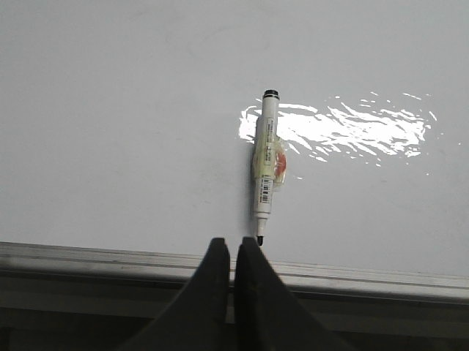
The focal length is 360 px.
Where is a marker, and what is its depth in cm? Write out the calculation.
Position in the image: (264, 162)
Opposite edges: (253, 166), (276, 168)
Span in the image = √((276 - 253)² + (168 - 166)²) = 23 px
True span ≈ 2.0 cm
Depth = focal length × true span / span in the image = 360 × 2.0 / 23 = 31.3 cm
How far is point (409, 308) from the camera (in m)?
0.307
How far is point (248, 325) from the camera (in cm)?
7.9
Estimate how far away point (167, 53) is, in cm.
36.3
